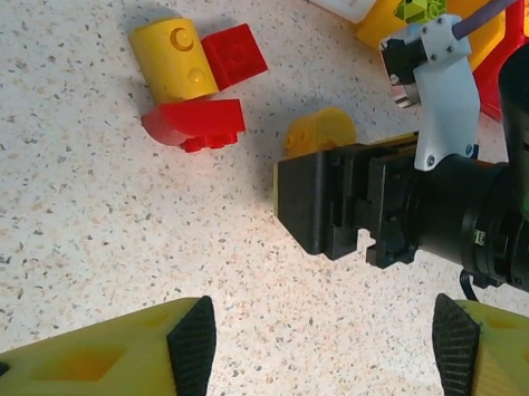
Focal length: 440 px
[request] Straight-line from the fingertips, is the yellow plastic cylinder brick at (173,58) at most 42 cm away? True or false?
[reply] True.
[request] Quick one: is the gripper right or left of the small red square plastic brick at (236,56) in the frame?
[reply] Right.
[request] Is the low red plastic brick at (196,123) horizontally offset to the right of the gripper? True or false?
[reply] False.
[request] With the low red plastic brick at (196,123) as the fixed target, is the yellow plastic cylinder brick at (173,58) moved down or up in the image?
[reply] Down.
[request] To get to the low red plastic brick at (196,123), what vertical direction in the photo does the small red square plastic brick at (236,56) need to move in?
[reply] Down.
